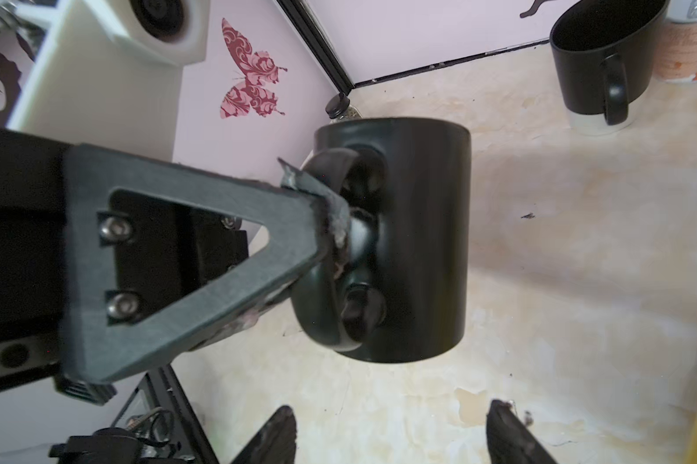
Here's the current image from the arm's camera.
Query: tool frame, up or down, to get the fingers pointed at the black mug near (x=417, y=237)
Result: Up.
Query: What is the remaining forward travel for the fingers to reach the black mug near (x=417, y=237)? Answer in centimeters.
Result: 5.0 cm.
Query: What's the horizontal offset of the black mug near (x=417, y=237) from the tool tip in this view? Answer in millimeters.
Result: Right: 13 mm.
